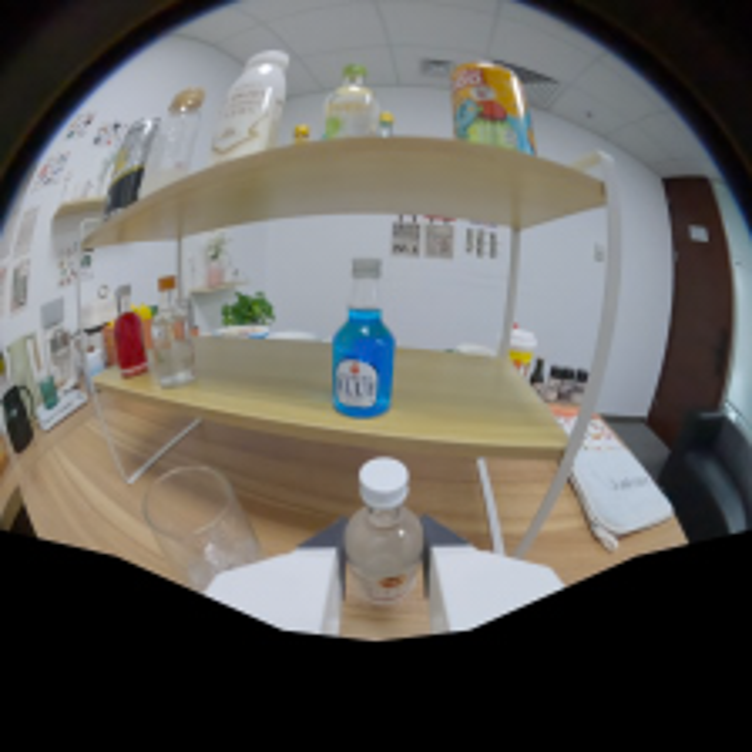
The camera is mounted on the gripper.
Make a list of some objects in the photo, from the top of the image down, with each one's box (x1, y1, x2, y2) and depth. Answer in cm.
1. blue liquid bottle: [332, 258, 396, 420], 17.1 cm
2. clear glass bottle: [151, 275, 195, 386], 20.0 cm
3. green potted plant: [222, 292, 275, 339], 135.0 cm
4. clear drinking glass: [144, 467, 262, 591], 16.5 cm

